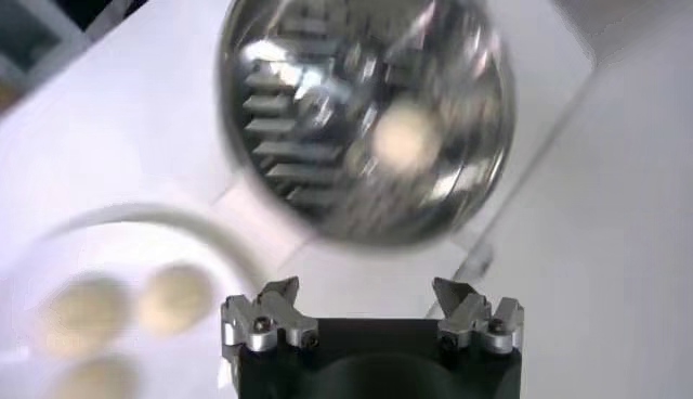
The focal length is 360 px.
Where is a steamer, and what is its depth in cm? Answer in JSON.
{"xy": [315, 120], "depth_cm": 37.6}
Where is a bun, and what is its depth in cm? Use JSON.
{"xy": [403, 134], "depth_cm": 39.5}
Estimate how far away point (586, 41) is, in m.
0.75
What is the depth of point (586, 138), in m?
0.67
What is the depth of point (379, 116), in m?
0.40
